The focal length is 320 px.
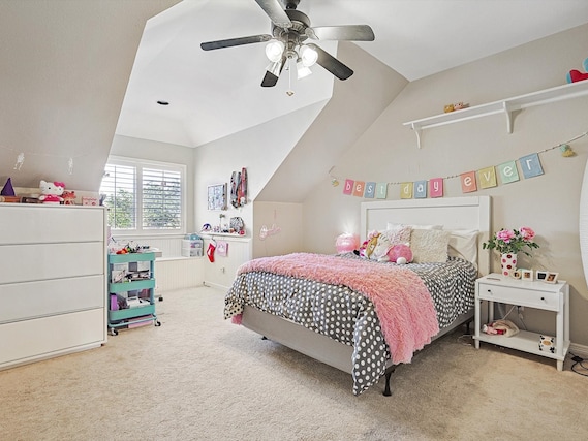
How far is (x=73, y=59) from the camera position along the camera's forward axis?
7.37 ft

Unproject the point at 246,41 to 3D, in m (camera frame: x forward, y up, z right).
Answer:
(2.29, 1.27, -0.34)

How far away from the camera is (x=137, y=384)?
7.27 feet

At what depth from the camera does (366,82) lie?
360 centimetres

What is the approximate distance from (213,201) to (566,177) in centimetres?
451

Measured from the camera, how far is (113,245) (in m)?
3.49

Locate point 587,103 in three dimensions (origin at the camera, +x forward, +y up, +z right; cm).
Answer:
(266, 98, 245)

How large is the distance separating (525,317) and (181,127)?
5404 mm

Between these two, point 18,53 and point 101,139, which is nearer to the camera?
point 18,53

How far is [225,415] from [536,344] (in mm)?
2456

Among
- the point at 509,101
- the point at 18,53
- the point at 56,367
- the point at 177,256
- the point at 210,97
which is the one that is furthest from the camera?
the point at 177,256

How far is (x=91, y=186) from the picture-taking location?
3.25 metres

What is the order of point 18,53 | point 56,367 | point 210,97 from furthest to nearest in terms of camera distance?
point 210,97 → point 56,367 → point 18,53

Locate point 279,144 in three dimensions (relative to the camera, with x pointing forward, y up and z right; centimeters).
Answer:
(424, 101, -19)

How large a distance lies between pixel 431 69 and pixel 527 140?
49.9 inches

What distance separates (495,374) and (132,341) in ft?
9.99

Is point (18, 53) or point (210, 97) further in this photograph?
point (210, 97)

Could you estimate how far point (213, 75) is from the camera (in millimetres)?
3758

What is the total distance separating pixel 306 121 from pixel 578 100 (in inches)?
101

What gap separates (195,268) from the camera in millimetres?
5343

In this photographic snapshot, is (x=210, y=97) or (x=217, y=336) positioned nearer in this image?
(x=217, y=336)

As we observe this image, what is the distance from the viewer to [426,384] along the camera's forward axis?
7.16 feet

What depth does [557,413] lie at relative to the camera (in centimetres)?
186
